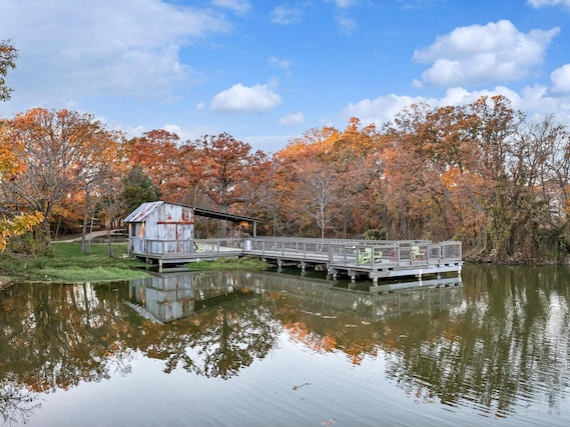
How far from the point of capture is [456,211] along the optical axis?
3762 cm

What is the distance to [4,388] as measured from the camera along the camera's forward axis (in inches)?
373

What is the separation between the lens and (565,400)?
8347 mm

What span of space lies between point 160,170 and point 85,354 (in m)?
28.9

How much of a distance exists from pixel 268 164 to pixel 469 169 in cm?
1533

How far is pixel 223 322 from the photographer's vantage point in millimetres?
15358

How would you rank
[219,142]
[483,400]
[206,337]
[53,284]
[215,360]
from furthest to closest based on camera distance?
[219,142] > [53,284] > [206,337] > [215,360] > [483,400]

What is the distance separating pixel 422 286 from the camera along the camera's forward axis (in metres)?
21.7

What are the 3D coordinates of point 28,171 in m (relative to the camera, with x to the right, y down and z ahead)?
(-16.06, -2.64, 30.42)

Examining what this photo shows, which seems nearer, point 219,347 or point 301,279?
point 219,347

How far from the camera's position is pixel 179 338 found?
43.9 feet

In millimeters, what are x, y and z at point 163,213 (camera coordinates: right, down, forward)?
(-7615, 0, 30447)

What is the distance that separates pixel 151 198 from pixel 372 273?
25.6m

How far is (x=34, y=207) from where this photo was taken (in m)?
31.5

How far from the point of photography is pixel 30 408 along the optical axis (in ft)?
28.1

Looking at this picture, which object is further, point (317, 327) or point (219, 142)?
point (219, 142)

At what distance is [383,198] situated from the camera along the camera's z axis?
40.4 meters

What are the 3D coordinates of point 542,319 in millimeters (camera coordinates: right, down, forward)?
(7791, 3213, 14576)

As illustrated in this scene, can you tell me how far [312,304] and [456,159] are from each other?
2602 cm

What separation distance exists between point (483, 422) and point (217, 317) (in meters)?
10.1

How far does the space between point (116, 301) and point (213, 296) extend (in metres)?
3.78

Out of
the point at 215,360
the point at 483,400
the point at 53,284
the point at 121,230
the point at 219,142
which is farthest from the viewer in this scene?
the point at 121,230

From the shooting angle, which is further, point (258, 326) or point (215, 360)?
point (258, 326)
